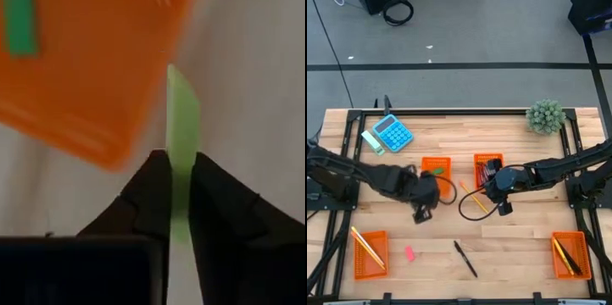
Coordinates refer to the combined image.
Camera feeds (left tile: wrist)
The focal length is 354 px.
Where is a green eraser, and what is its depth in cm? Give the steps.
Location: (20, 20)
Edges: (3, 21), (35, 19)
Apparent size = √((35 − 3)² + (21 − 19)²) = 32 px
Physical size ≈ 2.1 cm
Depth = focal length × physical size ÷ apparent size = 354 × 2.1 ÷ 32 = 23.2 cm
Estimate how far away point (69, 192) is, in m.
0.250
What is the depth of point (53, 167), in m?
0.250
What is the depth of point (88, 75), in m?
0.244
